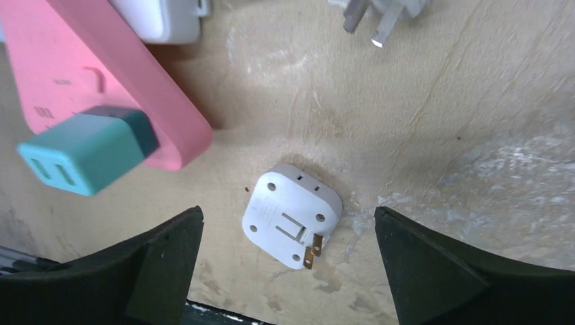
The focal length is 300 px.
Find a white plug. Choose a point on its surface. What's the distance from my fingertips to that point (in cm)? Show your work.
Where the fingertips would meet: pixel (289, 218), depth ≈ 14.8 cm
White plug: pixel (292, 216), depth ≈ 18.8 cm
Ahead = object depth - fingertip depth = 18.8 - 14.8 = 4.0 cm
Right of the fingertips ≈ 0.2 cm
Down from the fingertips ≈ 0.5 cm
Straight-line distance = sqrt(ahead^2 + right^2 + down^2) = sqrt(4.0^2 + 0.2^2 + 0.5^2) = 4.0 cm
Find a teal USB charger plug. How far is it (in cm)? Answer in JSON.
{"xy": [83, 154], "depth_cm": 12.8}
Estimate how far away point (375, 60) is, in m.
0.150
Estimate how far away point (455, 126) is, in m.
0.145
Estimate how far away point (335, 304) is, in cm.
21.8
